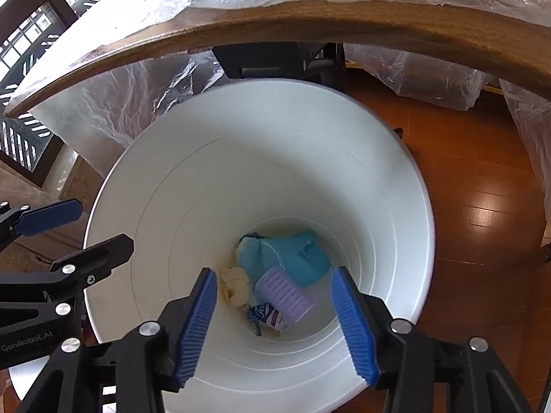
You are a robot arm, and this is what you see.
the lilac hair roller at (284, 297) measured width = 4.4 cm
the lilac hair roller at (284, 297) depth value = 36.4 cm
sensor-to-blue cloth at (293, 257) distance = 37.2 cm
